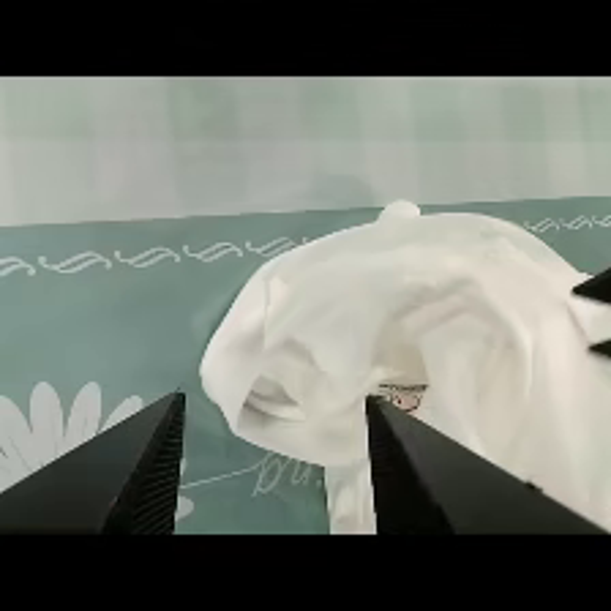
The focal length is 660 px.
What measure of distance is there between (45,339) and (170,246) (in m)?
0.075

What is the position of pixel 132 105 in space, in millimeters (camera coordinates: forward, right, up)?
(323, -75, 104)

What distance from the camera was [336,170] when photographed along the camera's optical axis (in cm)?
37.6

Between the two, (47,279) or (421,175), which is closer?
(47,279)

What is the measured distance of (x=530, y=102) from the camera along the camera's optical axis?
1.489 feet

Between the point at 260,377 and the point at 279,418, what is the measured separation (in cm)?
2.6

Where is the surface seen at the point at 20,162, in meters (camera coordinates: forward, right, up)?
(0.298, -0.120, 0.070)

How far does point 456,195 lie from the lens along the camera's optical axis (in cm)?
41.8

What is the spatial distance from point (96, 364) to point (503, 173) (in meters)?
0.293

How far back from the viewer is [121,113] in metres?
0.321

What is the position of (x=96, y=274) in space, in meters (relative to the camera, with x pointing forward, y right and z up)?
(0.311, -0.089, 0.020)

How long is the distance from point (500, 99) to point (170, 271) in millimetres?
263

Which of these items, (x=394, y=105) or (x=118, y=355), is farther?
(x=394, y=105)

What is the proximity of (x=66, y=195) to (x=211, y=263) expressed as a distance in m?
0.077

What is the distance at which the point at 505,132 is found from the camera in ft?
1.447

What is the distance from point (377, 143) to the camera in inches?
15.41

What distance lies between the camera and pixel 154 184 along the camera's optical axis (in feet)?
1.070

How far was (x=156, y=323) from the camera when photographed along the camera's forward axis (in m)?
0.322

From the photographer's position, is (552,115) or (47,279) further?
(552,115)

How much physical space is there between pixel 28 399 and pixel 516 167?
340 mm

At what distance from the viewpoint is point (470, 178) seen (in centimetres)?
42.4
